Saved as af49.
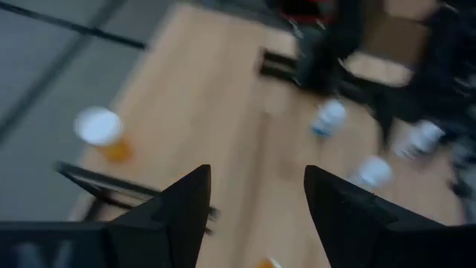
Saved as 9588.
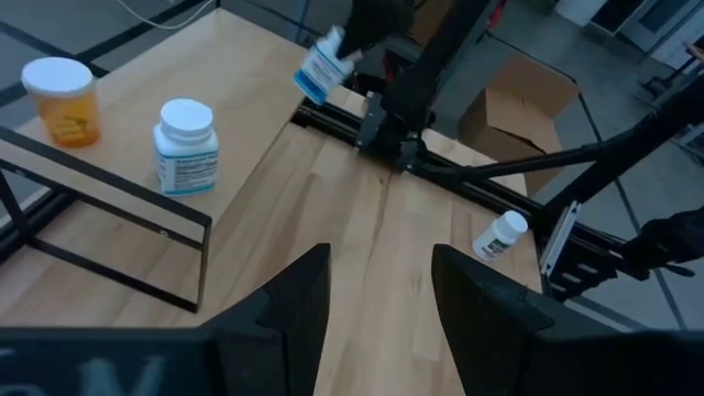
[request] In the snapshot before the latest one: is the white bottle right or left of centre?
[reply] right
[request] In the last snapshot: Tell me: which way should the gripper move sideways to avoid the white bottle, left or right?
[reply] right
